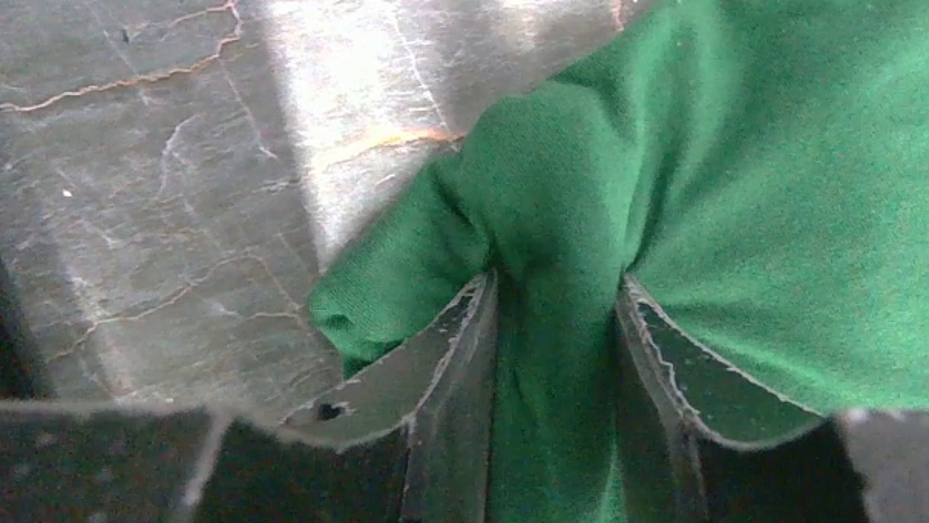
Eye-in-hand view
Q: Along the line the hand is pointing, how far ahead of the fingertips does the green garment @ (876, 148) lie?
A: 1.6 inches.
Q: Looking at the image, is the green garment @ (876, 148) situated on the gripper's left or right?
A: Right for the green garment @ (876, 148).
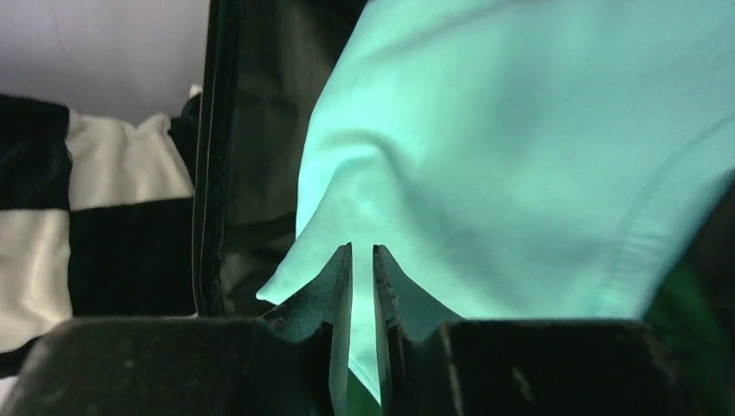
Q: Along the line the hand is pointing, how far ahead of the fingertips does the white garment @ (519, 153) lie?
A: 1.8 inches.
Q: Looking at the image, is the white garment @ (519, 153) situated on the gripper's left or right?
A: Right for the white garment @ (519, 153).
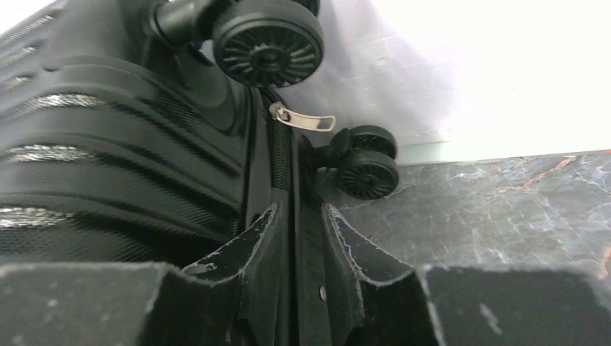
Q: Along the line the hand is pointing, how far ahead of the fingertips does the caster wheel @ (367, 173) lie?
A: 3.1 inches.
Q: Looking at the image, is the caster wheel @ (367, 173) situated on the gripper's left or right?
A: Right for the caster wheel @ (367, 173).
